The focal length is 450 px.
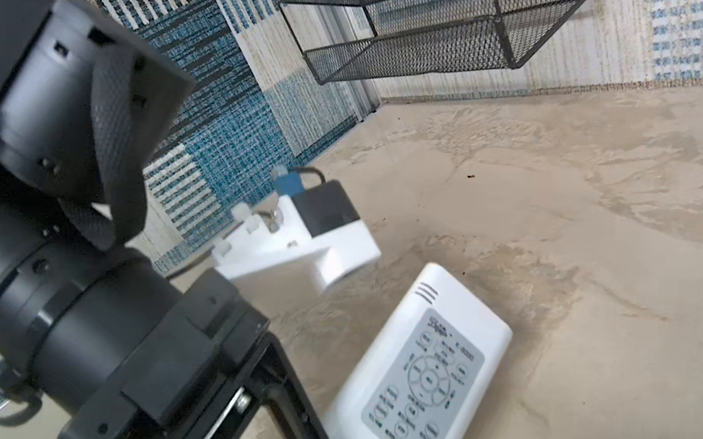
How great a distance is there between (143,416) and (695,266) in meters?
0.272

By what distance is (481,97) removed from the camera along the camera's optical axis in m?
0.581

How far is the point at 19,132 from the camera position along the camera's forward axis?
0.496 feet

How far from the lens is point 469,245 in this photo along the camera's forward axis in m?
0.341

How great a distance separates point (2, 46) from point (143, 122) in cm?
4.7

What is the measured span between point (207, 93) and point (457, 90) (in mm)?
353

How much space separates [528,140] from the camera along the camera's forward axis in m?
0.421

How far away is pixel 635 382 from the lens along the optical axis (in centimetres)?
21.1

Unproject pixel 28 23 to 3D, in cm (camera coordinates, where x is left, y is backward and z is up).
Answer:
(10.6, -14.6, 6.1)

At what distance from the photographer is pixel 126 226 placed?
0.171 m

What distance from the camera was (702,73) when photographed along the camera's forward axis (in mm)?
393

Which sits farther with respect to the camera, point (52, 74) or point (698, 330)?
point (698, 330)

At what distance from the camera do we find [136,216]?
17.1cm

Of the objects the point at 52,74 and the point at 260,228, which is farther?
the point at 260,228

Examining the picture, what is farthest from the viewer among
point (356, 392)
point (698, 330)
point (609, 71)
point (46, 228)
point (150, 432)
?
point (609, 71)

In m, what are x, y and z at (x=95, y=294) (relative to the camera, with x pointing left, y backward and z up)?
(0.092, -0.164, -0.025)

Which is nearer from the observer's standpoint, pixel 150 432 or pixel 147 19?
pixel 150 432

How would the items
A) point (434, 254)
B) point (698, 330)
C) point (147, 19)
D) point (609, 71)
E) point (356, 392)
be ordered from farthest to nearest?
1. point (147, 19)
2. point (609, 71)
3. point (434, 254)
4. point (698, 330)
5. point (356, 392)

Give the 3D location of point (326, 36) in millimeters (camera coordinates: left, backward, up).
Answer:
(40, -721, 280)

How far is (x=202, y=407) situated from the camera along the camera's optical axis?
152mm

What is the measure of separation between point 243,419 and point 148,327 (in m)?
0.046

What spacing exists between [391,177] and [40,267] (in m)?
0.365

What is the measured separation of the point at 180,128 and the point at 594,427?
0.578 meters
